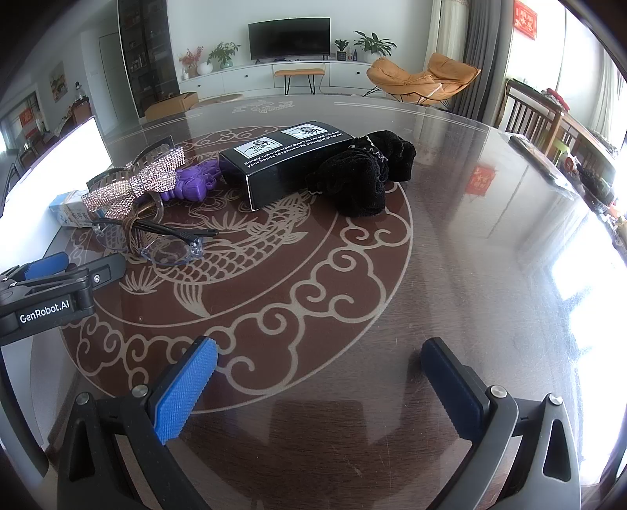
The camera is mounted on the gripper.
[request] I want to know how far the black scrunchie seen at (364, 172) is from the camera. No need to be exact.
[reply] Looks like 0.16 metres.
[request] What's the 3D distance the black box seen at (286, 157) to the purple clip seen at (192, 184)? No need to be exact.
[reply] 0.09 metres
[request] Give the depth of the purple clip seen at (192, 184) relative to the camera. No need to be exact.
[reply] Maybe 0.18 metres.
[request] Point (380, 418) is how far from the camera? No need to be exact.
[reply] 0.10 metres.
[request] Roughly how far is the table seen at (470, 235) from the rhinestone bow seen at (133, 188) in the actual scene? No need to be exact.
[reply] I get 0.29 metres.
